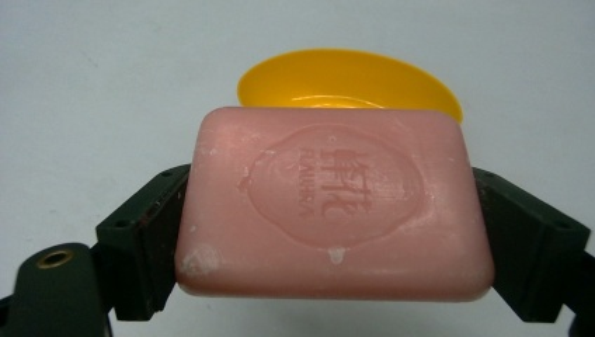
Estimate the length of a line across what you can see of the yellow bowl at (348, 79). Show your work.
Actual size ≈ 12.2 cm
Edges: (244, 73), (450, 89)
Size in the image = √((450 - 244)² + (89 - 73)²) = 207 px
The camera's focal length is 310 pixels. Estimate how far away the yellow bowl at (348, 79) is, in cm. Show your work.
Distance = focal length × actual size / size in the image = 310 × 12.2 / 207 = 18.3 cm
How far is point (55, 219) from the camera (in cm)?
21.5
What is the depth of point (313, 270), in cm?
6.7
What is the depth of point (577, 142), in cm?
20.6
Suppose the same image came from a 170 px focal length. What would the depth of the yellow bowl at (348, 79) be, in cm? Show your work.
Distance = focal length × actual size / size in the image = 170 × 12.2 / 207 = 10.0 cm
